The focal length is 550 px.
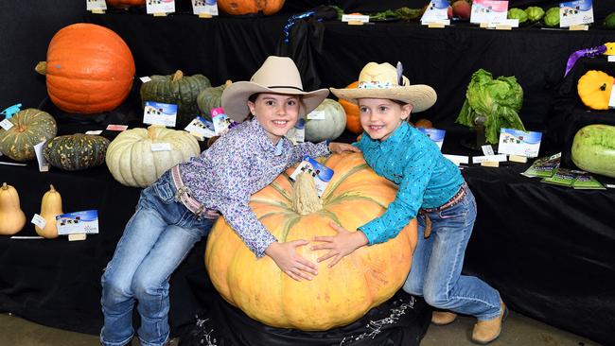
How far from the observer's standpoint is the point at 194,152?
286 centimetres

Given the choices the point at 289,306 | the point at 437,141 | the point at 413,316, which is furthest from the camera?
the point at 437,141

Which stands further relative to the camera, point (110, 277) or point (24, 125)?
point (24, 125)

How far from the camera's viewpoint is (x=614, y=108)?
262cm

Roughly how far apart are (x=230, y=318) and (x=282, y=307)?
460 mm

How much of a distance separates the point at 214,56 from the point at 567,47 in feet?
7.37

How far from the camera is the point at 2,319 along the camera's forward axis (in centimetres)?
282

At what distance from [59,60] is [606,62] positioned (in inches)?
122

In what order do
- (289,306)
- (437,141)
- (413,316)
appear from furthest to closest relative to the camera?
(437,141), (413,316), (289,306)

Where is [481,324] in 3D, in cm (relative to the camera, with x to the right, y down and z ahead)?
(80, 70, 254)

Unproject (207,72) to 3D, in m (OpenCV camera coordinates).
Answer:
(-0.72, -0.72, 3.98)

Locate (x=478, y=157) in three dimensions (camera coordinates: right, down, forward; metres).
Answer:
(0.87, -0.08, 2.81)

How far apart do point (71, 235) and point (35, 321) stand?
478mm

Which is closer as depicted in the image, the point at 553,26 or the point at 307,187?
the point at 307,187

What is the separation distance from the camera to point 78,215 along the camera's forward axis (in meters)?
2.72

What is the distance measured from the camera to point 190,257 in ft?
8.71

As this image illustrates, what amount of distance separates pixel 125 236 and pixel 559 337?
6.73ft

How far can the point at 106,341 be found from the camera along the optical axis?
92.2 inches

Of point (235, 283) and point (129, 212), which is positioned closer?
point (235, 283)

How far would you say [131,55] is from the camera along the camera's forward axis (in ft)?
13.0

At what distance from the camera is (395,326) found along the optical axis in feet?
7.89

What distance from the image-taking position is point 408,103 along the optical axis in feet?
7.22

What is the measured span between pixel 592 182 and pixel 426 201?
0.81 meters
